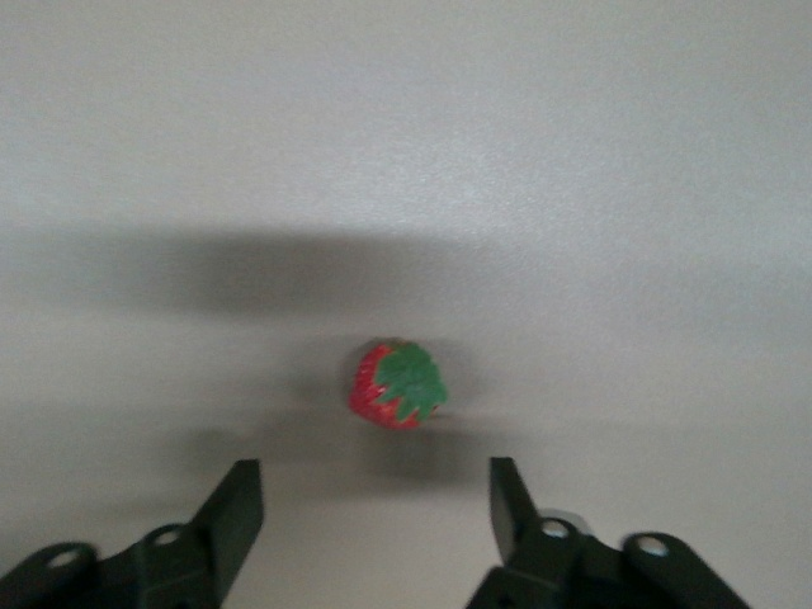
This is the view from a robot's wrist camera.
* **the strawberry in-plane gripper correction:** 0.7 centimeters to the right; 2.9 centimeters up
